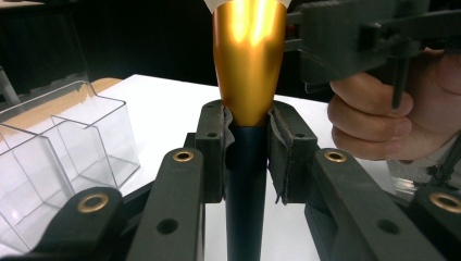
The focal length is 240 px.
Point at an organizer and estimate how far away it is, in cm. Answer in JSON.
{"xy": [67, 147], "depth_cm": 18.6}
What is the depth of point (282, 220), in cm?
23.1
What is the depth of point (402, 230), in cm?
4.5
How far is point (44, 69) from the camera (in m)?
1.957
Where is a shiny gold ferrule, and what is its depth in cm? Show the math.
Position in the image: (248, 20)
Edge pixels: (215, 63), (281, 63)
Apparent span = 281 − 215 = 66 px
True span ≈ 2.3 cm
Depth = focal length × true span ÷ apparent span = 240 × 2.3 ÷ 66 = 8.4 cm
